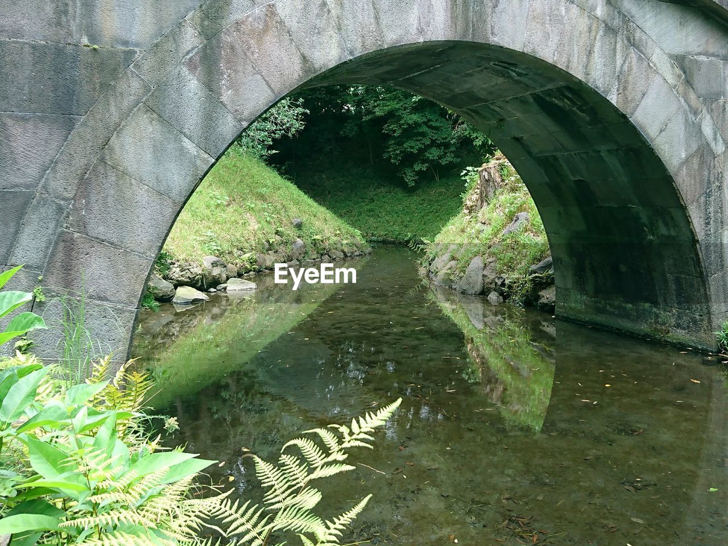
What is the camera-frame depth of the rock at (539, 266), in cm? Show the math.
Edge pixels: (529, 273), (552, 260)
True size across the line of sight ≈ 41.6 cm
Apparent size = √((552 - 529)² + (273 - 260)²) = 26 px
Focal length ≈ 590 px
Distance from the camera = focal length × true size / apparent size = 590 × 41.6 / 26 = 944.0 cm
